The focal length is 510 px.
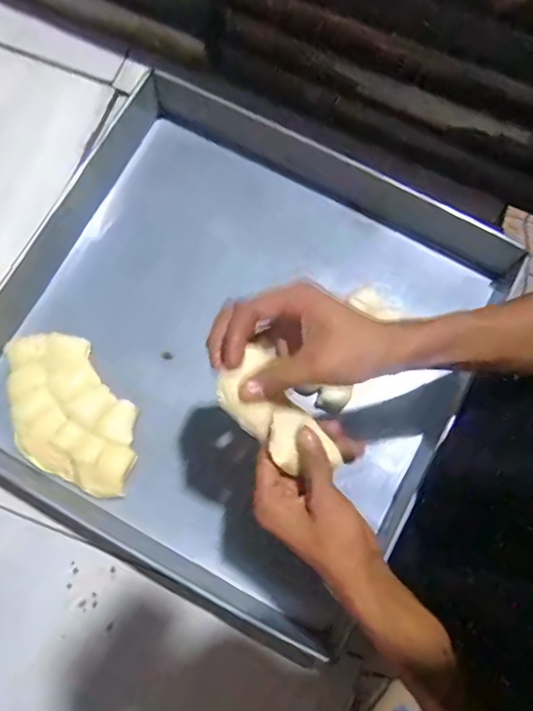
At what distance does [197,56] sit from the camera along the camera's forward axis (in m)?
0.639

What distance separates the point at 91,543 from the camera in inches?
20.80

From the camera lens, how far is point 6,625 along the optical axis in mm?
510

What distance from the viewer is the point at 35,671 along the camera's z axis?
500 mm

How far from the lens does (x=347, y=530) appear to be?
0.356 meters

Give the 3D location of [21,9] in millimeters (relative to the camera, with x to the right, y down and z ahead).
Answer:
(-310, -436, 681)

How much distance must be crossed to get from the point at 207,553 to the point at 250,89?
0.550m

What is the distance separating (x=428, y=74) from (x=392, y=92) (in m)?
0.052

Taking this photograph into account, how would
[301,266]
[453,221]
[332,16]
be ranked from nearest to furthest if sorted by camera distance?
[332,16] → [453,221] → [301,266]

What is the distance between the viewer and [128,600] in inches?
20.31

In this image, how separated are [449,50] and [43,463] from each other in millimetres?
559

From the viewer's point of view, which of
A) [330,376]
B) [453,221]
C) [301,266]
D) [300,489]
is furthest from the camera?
[301,266]

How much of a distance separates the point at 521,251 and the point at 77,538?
0.548 metres

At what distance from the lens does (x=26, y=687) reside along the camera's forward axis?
494 mm

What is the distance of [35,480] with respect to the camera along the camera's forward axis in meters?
0.547

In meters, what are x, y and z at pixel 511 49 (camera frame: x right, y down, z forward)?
(0.211, -0.261, 0.451)

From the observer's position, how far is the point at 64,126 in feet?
2.172

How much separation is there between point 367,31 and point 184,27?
226 mm

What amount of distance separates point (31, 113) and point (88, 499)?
481mm

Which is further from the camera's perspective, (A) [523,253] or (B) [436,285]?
(B) [436,285]

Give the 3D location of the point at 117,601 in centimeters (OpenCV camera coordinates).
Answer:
(-15.1, 25.2, 51.6)

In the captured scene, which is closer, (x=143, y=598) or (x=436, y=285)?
(x=143, y=598)

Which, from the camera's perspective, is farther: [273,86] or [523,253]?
[273,86]
